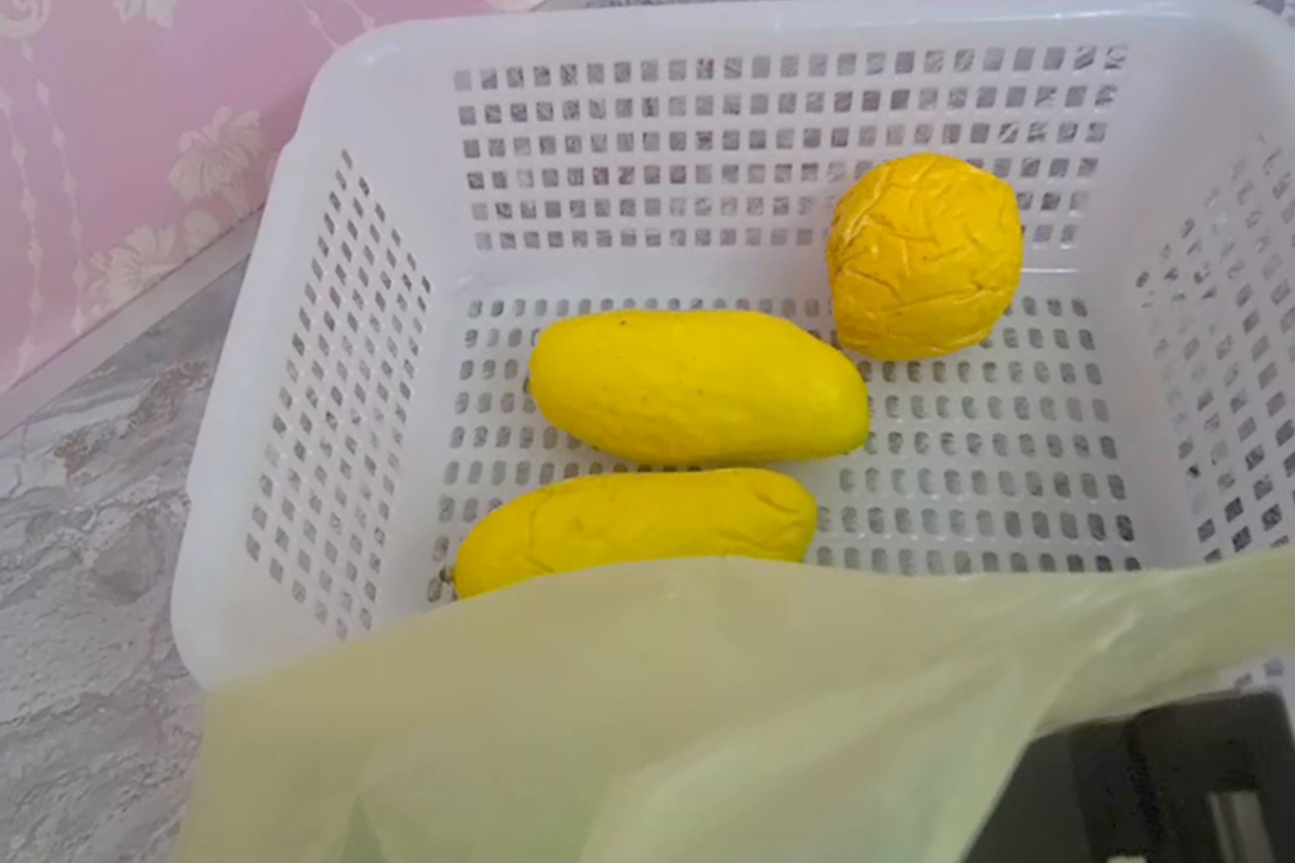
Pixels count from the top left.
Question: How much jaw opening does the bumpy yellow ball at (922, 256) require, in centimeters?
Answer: 6.9 centimeters.

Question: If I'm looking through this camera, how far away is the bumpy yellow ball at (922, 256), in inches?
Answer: 15.9 inches.

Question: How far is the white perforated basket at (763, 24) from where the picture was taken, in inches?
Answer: 16.5 inches.

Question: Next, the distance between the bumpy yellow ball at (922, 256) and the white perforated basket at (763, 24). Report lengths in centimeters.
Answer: 10.0 centimeters.

